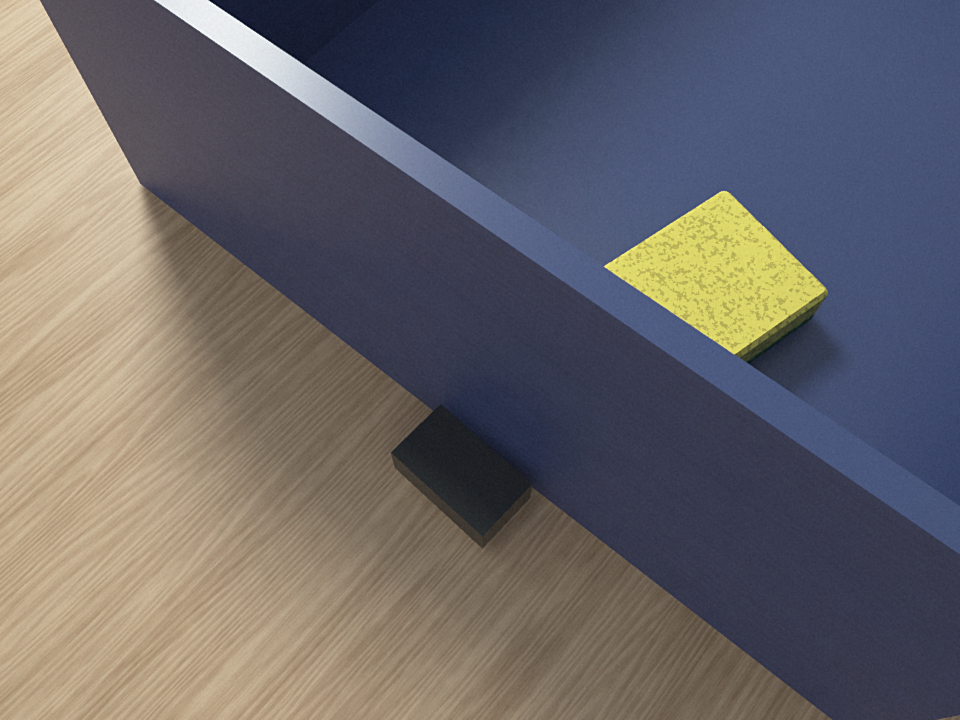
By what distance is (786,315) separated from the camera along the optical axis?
397 millimetres

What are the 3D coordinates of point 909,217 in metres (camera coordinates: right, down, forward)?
(0.207, -0.069, 0.447)

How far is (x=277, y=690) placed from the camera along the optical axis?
357mm

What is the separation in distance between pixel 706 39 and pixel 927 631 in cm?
35.0

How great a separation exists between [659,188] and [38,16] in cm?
35.0

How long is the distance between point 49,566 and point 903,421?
1.193ft

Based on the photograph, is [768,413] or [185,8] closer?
[768,413]

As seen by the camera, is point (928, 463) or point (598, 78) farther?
point (598, 78)

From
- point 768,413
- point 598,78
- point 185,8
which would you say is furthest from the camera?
point 598,78

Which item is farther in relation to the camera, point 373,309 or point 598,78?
point 598,78

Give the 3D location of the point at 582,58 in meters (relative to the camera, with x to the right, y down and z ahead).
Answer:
(0.054, -0.160, 0.492)

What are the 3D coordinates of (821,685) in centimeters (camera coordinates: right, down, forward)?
(12.2, 11.6, 33.2)

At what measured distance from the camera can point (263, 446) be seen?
0.400 meters

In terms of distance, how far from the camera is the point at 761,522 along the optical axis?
26.6cm

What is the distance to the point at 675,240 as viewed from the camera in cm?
41.3

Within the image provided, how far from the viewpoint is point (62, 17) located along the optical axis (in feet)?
1.157

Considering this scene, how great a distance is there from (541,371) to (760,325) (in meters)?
0.144

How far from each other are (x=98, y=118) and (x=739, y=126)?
328 millimetres

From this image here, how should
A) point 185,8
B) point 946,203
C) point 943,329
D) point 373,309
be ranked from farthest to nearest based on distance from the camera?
1. point 946,203
2. point 943,329
3. point 373,309
4. point 185,8

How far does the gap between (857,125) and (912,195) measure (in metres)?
0.047

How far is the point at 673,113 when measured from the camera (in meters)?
0.475

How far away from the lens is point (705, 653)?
14.28 inches

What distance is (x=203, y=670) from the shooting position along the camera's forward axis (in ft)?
1.182
